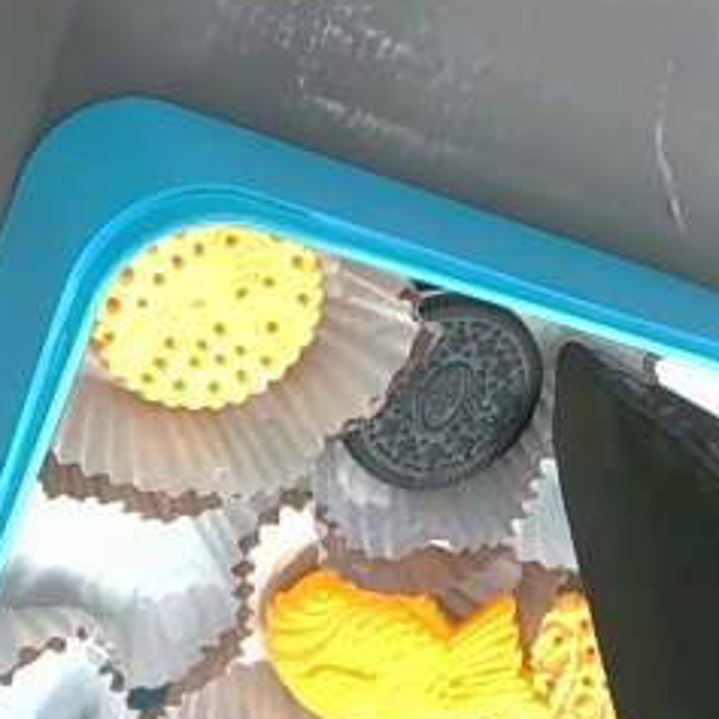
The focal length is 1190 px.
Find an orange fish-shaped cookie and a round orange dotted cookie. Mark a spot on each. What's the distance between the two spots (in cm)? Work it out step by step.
Orange fish-shaped cookie: at (380, 665), depth ≈ 25.5 cm
Round orange dotted cookie: at (213, 313), depth ≈ 23.0 cm
Gap across the image ≈ 8.6 cm
Depth gap = 25.5 - 23.0 = 2.5 cm
Straight-line distance = √(gap across the image² + depth gap²) = √(8.6² + 2.5²) = 9.0 cm
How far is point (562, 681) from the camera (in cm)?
26.2
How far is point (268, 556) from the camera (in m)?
0.235
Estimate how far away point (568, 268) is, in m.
0.229
